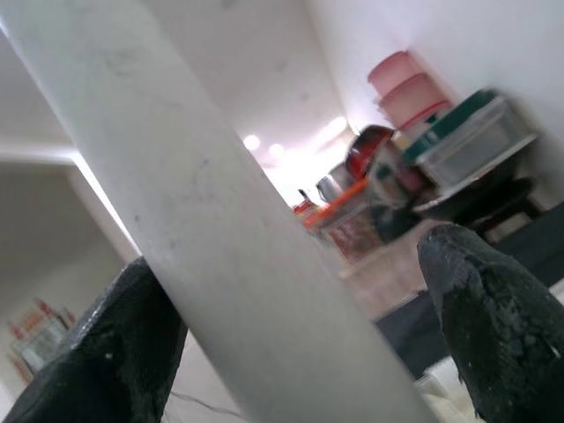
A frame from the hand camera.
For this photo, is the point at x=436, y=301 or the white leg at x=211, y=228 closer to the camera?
The white leg at x=211, y=228
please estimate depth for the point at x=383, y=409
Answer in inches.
About 2.6 inches
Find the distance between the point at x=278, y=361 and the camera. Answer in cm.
About 6.3 centimetres
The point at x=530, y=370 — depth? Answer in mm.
About 58 millimetres
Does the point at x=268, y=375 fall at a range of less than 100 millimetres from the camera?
Yep
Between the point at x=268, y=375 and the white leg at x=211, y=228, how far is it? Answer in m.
About 0.028 metres
